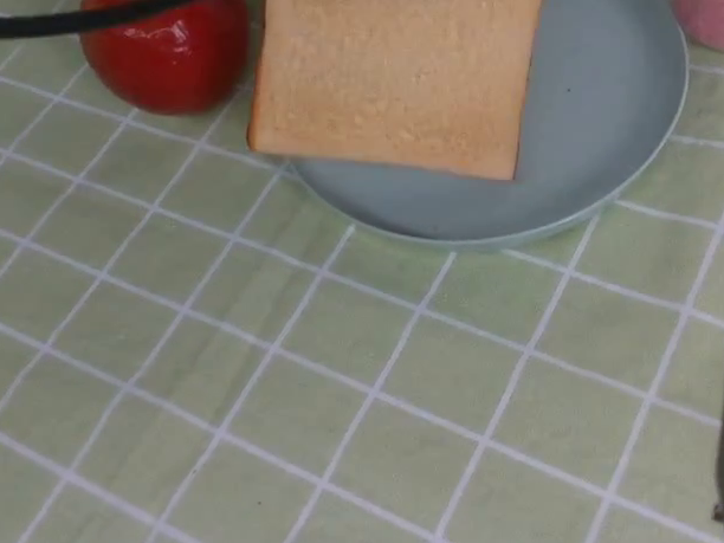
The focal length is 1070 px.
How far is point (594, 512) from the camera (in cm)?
37.8
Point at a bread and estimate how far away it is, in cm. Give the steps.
Location: (394, 57)
Opposite edges: (265, 13), (533, 43)
Apparent size = √((533 - 265)² + (43 - 13)²) = 270 px
Real size ≈ 10.0 cm
Depth = focal length · real size / apparent size = 1070 · 10.0 / 270 = 39.6 cm
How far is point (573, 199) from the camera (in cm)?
45.4
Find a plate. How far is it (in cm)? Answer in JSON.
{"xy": [609, 65], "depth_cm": 50.0}
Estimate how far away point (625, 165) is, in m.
0.456
